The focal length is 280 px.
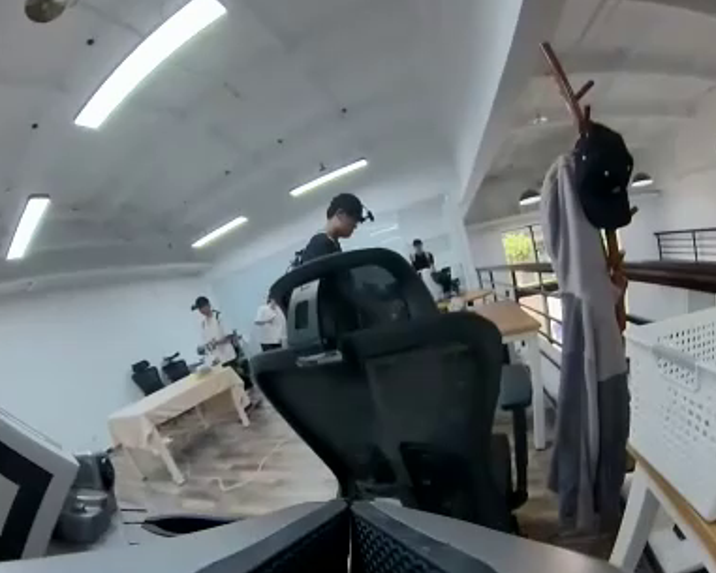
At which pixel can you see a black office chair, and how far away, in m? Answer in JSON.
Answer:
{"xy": [395, 387], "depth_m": 0.448}

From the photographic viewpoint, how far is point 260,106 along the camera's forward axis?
3.314m

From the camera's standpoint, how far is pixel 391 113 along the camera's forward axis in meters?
4.312

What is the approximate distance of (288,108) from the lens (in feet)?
11.656

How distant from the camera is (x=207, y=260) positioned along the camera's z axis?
5.544 m

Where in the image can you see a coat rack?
(613, 250)

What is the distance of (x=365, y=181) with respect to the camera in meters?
5.137

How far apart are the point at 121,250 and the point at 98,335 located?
1374mm

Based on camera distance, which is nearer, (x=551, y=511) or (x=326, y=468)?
(x=551, y=511)

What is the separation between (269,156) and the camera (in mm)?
4509

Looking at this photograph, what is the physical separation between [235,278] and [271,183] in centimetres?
195.8

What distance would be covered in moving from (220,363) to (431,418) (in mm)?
3002

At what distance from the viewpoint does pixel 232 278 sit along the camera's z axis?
18.060ft

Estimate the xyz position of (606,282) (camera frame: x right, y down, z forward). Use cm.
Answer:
(66.9, -4.8, 64.4)

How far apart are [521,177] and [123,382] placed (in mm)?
8122

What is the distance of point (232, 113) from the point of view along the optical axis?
3.234 meters

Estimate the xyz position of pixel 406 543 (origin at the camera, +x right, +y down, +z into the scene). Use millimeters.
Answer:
(15, 72, 59)

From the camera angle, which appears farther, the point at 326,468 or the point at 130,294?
the point at 130,294

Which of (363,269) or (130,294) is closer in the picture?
(363,269)
